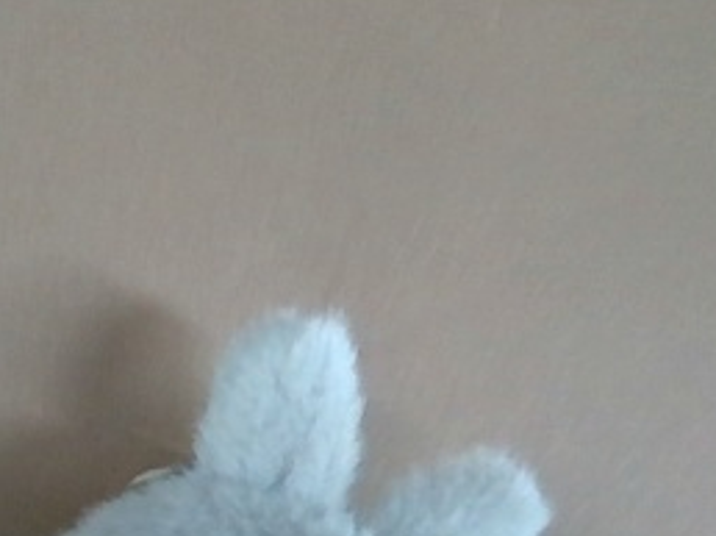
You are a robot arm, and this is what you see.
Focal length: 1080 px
- Work out which of the spot at pixel 584,481 and the spot at pixel 206,295 is closer to the camera.
= spot at pixel 206,295
- Estimate the distance from the camera to the spot at pixel 628,137. Measure in inches.
= 8.6
- Need depth of the spot at pixel 670,120 from the camera. Measure in inches.
= 8.8
- What's the depth of the spot at pixel 345,320 in this frame (inches)?
= 7.6
- Depth to the spot at pixel 187,237, please. Measure in inches.
= 7.2
